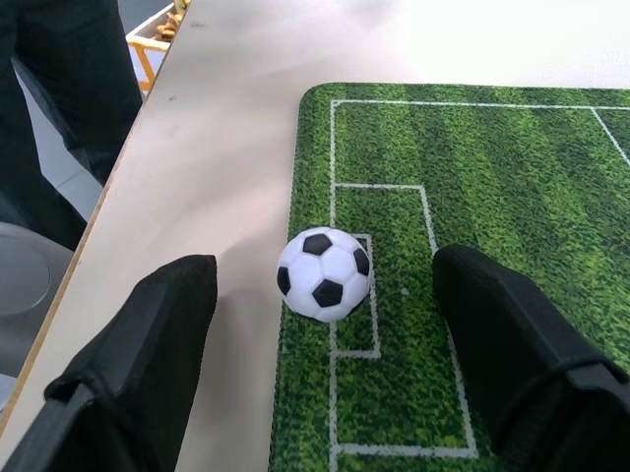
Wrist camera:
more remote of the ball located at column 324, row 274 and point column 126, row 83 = point column 126, row 83
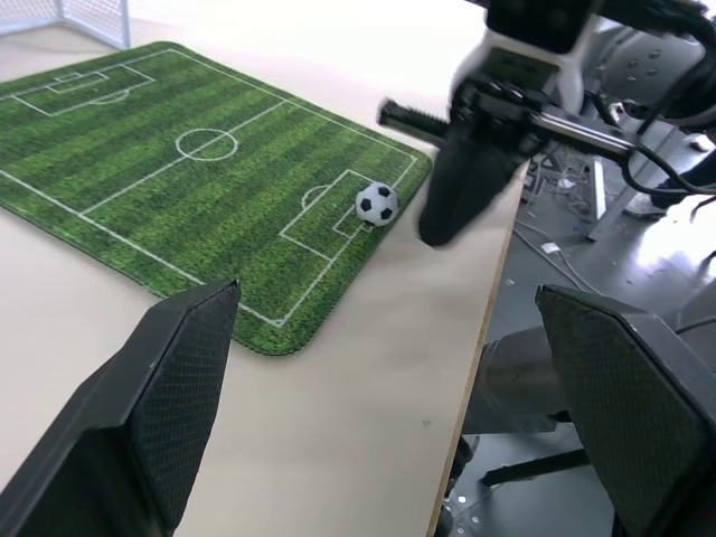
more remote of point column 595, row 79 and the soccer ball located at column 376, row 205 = point column 595, row 79
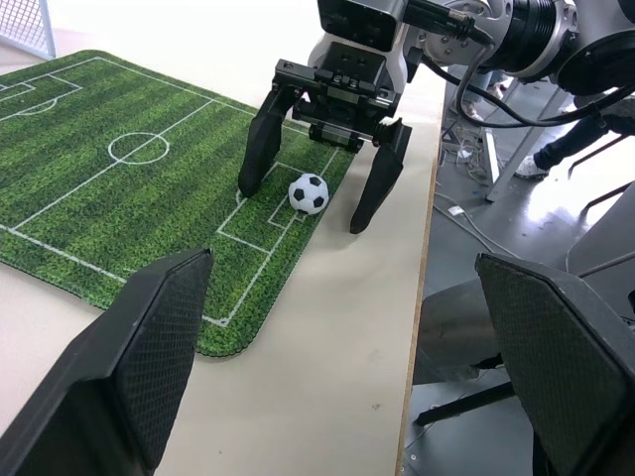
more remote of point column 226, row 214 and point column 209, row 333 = point column 226, row 214
